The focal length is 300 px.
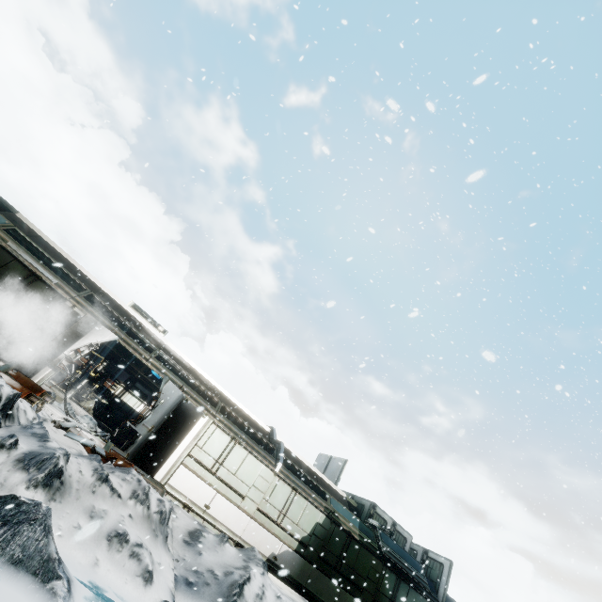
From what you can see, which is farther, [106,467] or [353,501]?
[353,501]

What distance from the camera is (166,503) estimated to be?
8.26 m

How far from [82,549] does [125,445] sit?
18.7 feet

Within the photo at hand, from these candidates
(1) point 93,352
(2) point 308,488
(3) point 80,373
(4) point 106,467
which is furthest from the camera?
(1) point 93,352

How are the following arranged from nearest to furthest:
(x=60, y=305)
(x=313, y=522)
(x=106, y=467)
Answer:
(x=106, y=467) < (x=60, y=305) < (x=313, y=522)

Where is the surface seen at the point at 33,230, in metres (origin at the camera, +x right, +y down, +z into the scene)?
(-11.88, -3.11, 13.37)

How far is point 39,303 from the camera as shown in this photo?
10.5 metres

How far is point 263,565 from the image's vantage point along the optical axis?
31.0 ft

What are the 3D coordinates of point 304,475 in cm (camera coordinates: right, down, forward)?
(17, 889, 1534)

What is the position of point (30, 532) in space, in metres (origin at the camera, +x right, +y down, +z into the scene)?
(-4.01, 3.44, 4.46)

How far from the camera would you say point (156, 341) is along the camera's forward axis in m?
14.3

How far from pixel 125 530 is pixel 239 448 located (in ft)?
20.4

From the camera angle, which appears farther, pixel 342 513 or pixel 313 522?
pixel 342 513

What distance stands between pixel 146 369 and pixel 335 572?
1493 centimetres

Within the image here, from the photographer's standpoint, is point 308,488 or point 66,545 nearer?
point 66,545

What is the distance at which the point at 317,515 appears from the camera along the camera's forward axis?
13.3 m

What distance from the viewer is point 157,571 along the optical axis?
6629 mm

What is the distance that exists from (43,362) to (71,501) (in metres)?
5.80

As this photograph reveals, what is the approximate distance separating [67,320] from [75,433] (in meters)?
4.23

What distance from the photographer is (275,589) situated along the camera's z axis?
8.95 metres

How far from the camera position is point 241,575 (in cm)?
812

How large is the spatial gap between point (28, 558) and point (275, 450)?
11.1 meters

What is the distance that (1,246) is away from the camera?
10398mm
